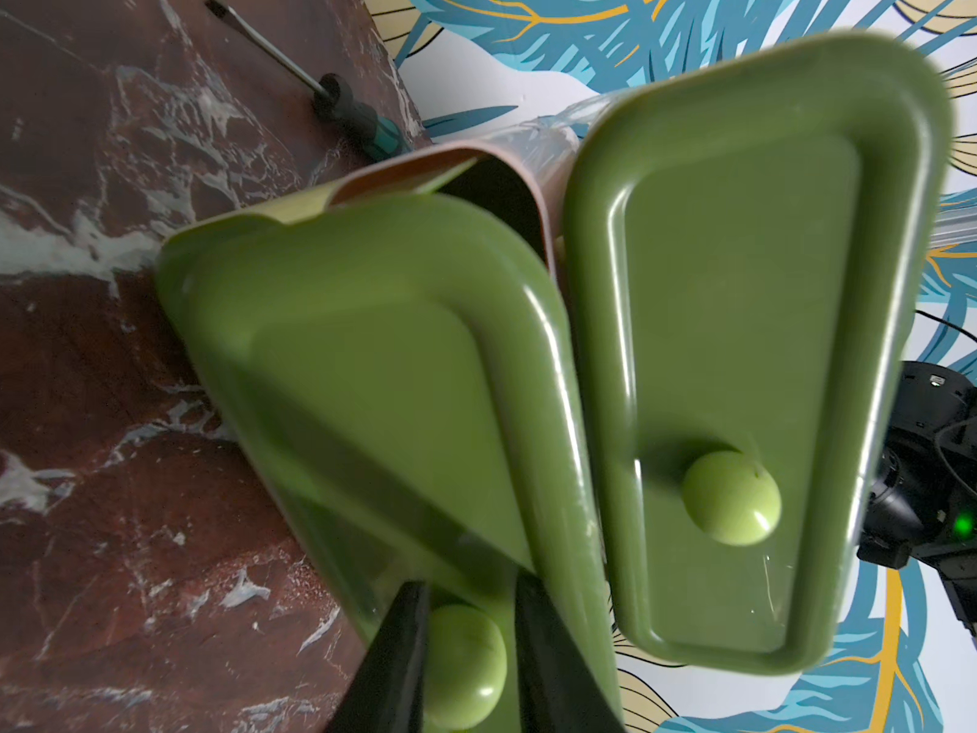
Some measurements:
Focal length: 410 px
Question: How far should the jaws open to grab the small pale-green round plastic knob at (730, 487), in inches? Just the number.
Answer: 1.0

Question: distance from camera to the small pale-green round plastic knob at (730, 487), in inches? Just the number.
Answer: 3.9

